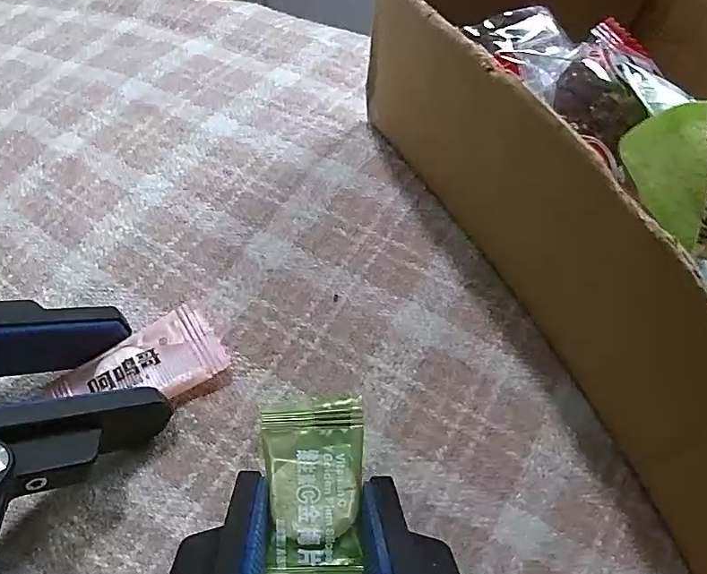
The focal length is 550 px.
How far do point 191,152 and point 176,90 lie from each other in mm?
40

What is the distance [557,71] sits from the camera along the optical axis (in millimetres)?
145

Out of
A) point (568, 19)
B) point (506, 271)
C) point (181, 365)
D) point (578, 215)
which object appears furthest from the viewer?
point (568, 19)

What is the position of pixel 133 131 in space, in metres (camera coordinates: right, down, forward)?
(-0.081, -0.060, 0.191)

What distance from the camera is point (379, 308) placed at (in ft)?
0.504

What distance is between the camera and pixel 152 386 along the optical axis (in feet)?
0.426

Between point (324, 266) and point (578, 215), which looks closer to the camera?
point (578, 215)

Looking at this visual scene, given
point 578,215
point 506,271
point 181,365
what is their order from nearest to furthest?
point 578,215 → point 181,365 → point 506,271

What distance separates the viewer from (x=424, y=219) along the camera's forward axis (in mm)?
173

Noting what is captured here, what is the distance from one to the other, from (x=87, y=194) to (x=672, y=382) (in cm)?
18.1

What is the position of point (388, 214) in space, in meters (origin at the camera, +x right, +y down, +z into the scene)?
(0.011, -0.023, 0.173)

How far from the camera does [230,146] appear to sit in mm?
187

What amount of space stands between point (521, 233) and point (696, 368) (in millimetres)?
59

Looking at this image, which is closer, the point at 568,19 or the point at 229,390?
the point at 229,390

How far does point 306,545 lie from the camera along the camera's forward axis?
112mm

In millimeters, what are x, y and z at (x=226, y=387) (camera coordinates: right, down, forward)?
(-32, 25, 137)

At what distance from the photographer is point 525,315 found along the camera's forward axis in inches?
6.11

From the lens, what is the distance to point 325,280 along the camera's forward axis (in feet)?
0.516

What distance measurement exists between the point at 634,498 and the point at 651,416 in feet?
0.094

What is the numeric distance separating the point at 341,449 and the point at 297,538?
0.023m

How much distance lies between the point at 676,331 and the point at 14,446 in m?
0.134

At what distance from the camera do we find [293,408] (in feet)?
0.422
